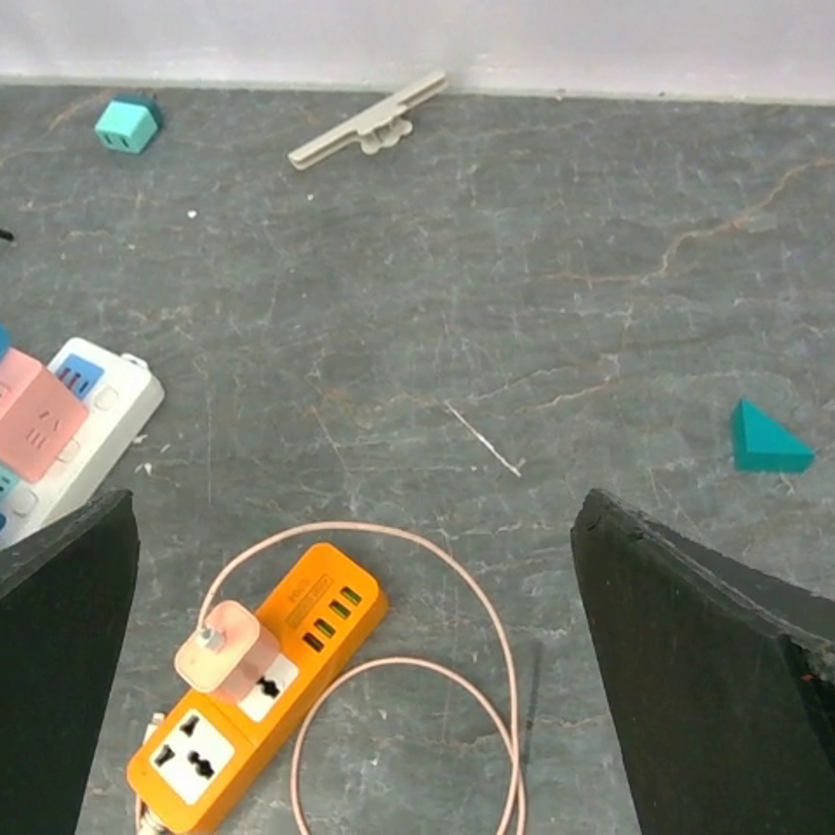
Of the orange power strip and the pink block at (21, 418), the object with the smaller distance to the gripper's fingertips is the orange power strip.
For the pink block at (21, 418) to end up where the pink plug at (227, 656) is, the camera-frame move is 0.14 meters right, 0.11 meters down and 0.09 meters back.
